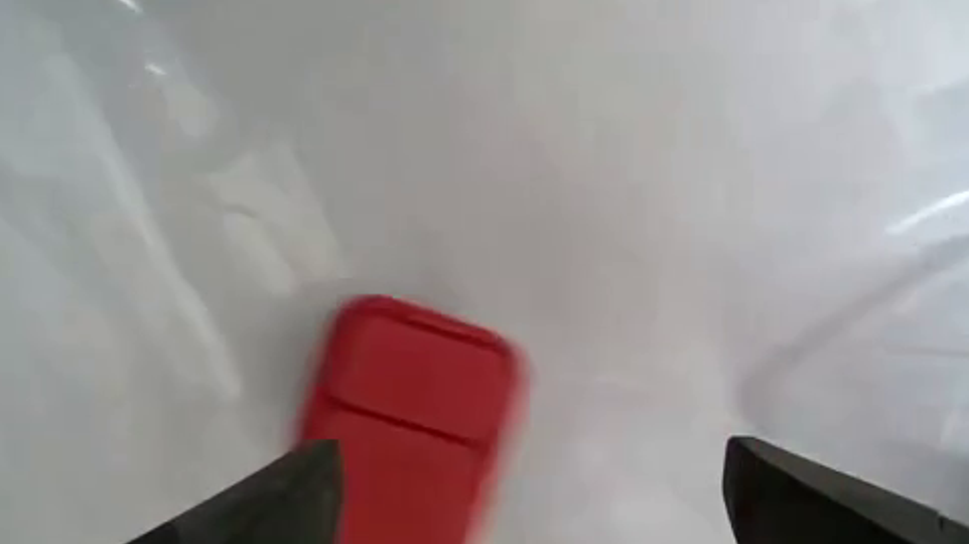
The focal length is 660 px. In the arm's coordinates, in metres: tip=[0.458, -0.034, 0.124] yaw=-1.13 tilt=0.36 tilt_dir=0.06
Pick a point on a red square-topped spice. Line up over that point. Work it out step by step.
Red square-topped spice: pixel (407, 442)
Going straight down, the gripper lands at: (497, 430)
Error right in the picture ≈ -0.021 m
Error up in the picture ≈ -0.002 m
Picture right, in the arm's axes = (cos(yaw), sin(yaw)) = (cos(-1.13), sin(-1.13)) = (0.427, -0.904)
Picture up, in the arm's axes = (-sin(yaw), cos(yaw)) = (0.904, 0.427)
Move = error right × picture right + error up × picture up = -0.021 × (0.427, -0.904) + (-0.002) × (0.904, 0.427) = (-0.011, 0.018) m
Target = tip + move = (0.458, -0.034) + (-0.011, 0.018) = (0.447, -0.016) m
Length of the move = √((-0.011)² + 0.018²) = 0.021 m
Already lined up (within 0.02 m)? 0.021 ≥ 0.02, so no
